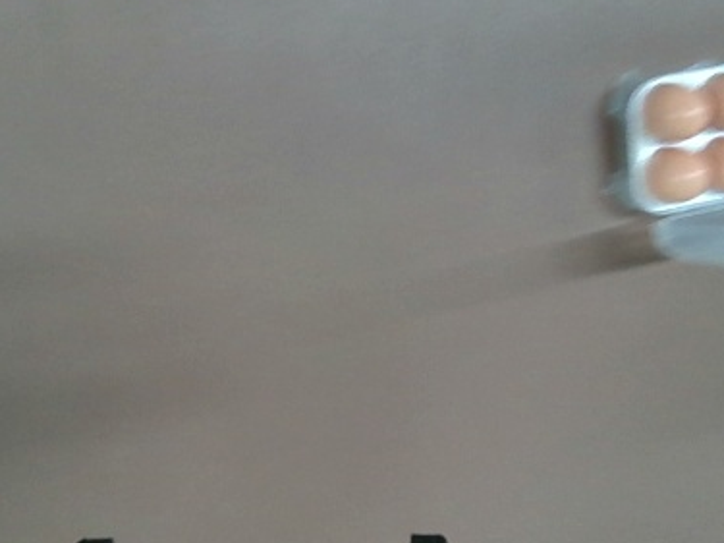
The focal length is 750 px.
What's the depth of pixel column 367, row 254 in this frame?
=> The z-distance from the camera to pixel column 367, row 254 is 550 millimetres.
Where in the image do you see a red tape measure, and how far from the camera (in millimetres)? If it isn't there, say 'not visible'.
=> not visible
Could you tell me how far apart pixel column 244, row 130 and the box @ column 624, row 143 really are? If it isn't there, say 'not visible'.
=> Straight-line distance, pixel column 244, row 130 to the box @ column 624, row 143: 277 millimetres.
